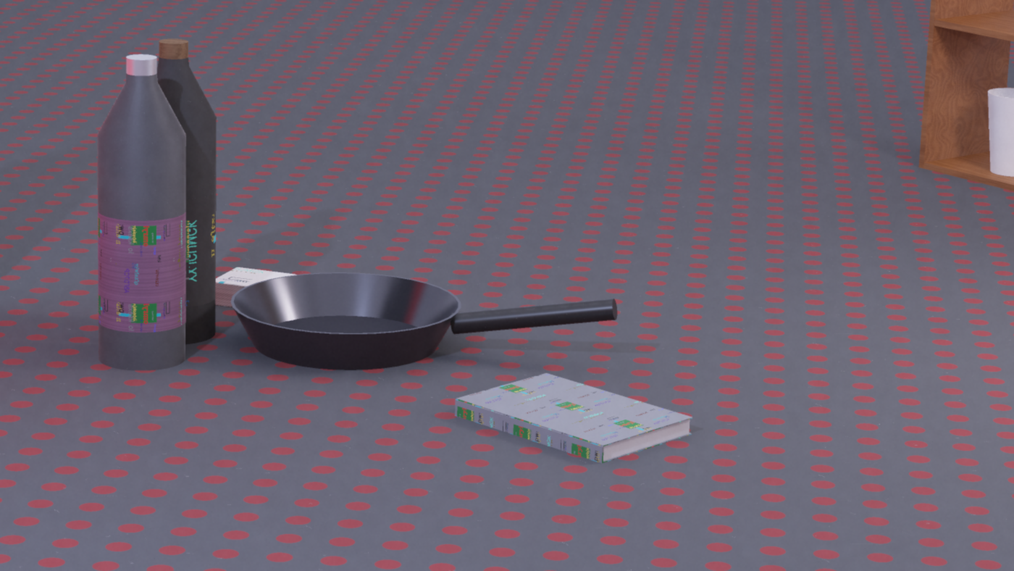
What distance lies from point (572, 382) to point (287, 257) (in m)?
0.61

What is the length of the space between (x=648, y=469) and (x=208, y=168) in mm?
608

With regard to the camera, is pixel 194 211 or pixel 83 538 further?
pixel 194 211

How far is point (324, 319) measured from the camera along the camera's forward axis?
115.65 inches

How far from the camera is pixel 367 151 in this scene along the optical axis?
3.77m

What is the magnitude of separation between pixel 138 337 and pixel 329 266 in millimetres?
466

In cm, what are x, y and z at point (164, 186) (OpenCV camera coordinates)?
(-34.0, -9.8, 271.0)

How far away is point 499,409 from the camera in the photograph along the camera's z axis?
260.8 centimetres

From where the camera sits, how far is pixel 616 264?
322.4cm

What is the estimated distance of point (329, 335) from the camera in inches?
107.98

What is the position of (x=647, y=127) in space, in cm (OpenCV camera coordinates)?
(20.6, -23.1, 399.8)

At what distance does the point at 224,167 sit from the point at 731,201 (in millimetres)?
679

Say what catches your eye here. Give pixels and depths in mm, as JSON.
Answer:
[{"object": "book", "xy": [573, 417], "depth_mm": 2592}, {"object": "bottle", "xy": [141, 226], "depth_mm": 2712}]

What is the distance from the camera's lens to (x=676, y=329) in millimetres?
2961

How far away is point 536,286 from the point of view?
122.60 inches

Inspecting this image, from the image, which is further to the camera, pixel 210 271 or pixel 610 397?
pixel 210 271

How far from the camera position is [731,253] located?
3292 millimetres

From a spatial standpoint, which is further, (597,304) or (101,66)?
(101,66)
